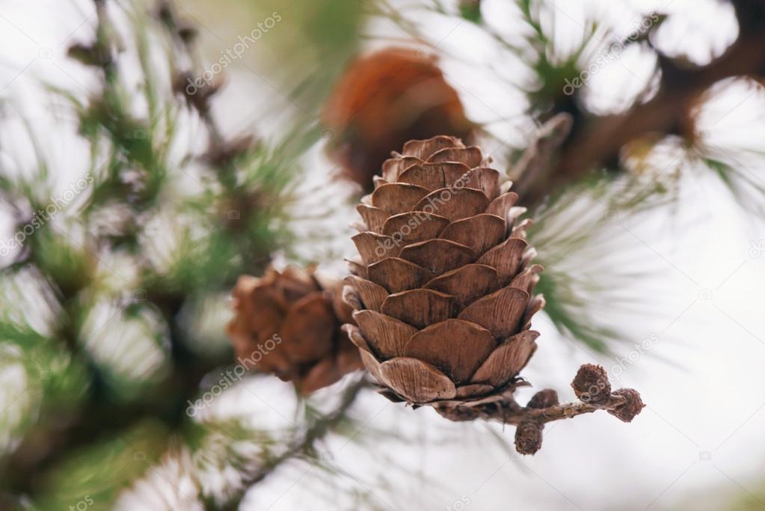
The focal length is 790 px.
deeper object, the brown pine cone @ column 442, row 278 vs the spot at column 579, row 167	the spot at column 579, row 167
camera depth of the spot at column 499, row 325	9.0 cm
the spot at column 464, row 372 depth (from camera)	9.0 cm
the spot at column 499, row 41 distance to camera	13.4 cm
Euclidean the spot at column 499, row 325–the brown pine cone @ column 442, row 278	0.8 cm
